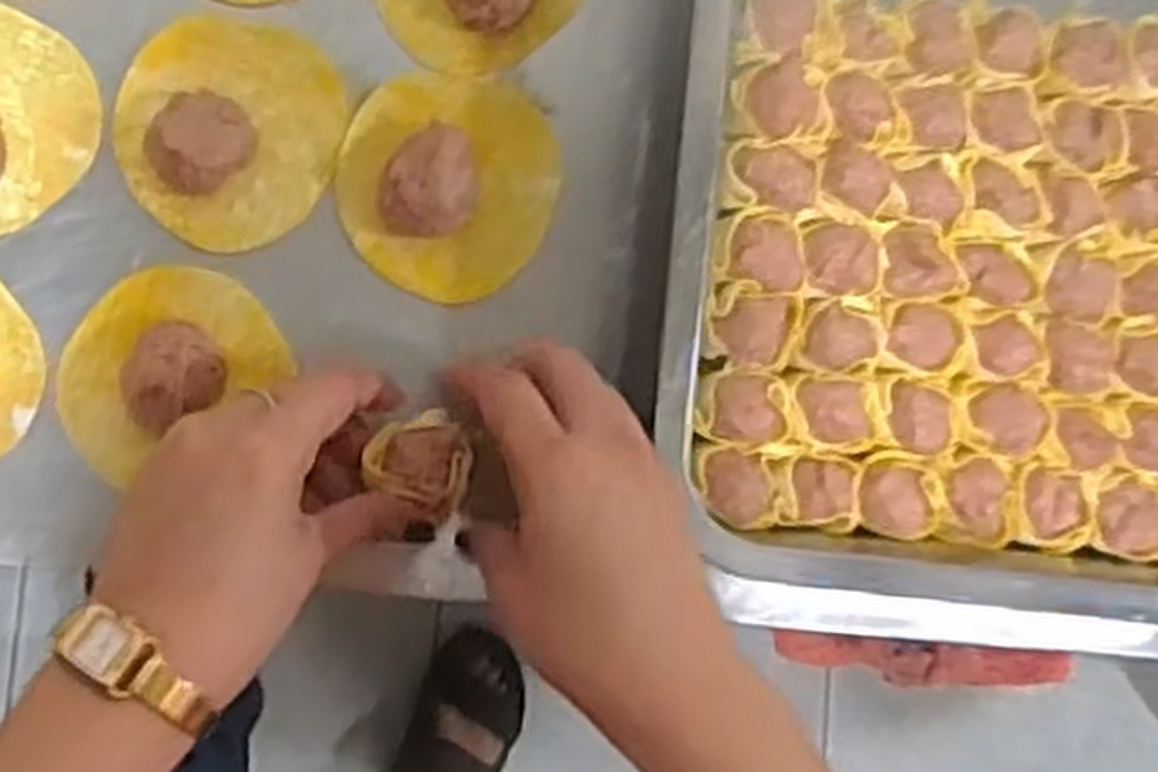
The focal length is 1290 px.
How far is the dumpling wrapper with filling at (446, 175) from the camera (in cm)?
47.0
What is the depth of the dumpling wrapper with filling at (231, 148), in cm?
46.4
